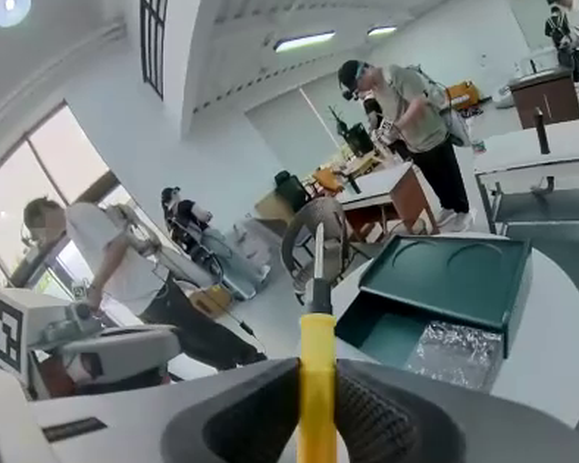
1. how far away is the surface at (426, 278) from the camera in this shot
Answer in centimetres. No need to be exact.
29 centimetres, roughly.
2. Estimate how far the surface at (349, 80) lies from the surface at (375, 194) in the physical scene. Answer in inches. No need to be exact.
Close to 33 inches.
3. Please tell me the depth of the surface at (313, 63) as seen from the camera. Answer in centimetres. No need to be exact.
Somewhere near 475 centimetres.
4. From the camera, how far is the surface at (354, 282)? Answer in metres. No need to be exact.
Around 0.51 metres.
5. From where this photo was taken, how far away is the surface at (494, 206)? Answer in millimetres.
It's about 1006 millimetres away.
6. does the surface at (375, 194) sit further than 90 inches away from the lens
no
